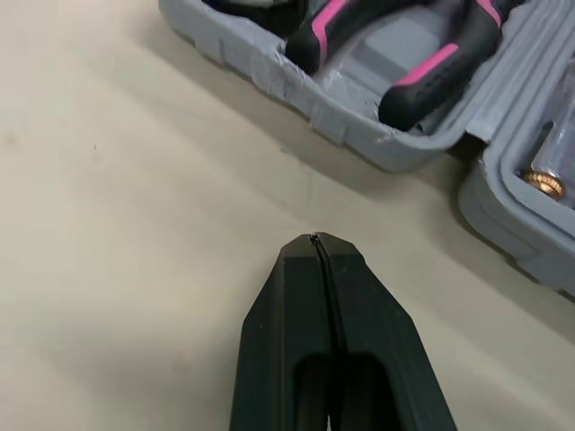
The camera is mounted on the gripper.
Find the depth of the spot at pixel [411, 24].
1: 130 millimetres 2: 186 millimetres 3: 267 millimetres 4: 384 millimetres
1
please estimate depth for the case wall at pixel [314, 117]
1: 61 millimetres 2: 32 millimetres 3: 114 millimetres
3
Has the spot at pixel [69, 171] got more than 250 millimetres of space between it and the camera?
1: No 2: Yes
1
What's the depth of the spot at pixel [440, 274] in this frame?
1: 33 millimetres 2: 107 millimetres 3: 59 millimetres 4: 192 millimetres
2
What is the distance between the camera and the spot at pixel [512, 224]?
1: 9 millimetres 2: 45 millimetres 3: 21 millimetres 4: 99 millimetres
4
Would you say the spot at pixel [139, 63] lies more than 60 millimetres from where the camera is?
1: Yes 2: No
1
